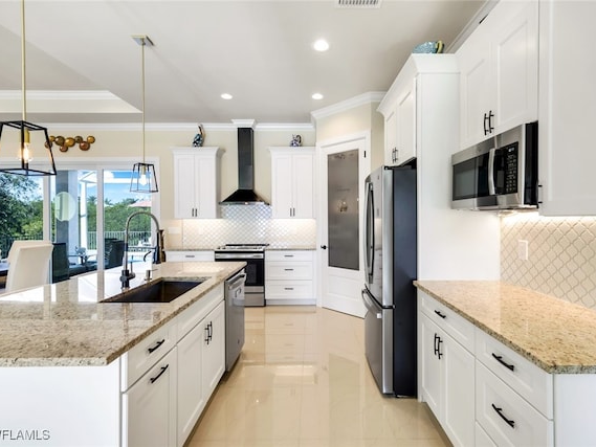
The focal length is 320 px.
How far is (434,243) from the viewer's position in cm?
229

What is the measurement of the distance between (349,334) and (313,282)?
1.37 m

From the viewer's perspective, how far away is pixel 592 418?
1.00m

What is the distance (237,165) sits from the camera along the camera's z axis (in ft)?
18.1

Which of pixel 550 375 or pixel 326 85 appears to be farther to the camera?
pixel 326 85

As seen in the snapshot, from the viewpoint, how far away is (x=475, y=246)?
2.29 metres

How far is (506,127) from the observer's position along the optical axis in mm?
1673

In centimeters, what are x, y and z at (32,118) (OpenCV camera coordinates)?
(-394, -156, 495)

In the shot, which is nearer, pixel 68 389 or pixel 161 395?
pixel 68 389

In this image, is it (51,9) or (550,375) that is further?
(51,9)

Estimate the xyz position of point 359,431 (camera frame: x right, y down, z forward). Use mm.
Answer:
(399, 1339, 2040)

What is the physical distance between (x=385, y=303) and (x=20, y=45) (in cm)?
415

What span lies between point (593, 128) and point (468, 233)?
48.8 inches

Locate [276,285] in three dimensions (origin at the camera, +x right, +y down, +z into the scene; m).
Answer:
(-0.33, 0.96, 4.98)

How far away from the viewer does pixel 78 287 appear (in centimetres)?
210

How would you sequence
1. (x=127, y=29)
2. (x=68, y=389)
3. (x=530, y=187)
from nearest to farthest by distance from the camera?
(x=68, y=389), (x=530, y=187), (x=127, y=29)

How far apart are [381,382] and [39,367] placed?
2.07 m

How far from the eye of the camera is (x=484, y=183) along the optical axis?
5.81 feet

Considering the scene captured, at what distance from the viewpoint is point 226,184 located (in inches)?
219

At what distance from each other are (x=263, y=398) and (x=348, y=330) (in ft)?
5.29

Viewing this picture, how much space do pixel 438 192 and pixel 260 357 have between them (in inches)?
88.0

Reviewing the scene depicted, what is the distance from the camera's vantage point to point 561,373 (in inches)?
38.6

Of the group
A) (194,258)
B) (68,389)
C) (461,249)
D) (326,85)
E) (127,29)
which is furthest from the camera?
(194,258)
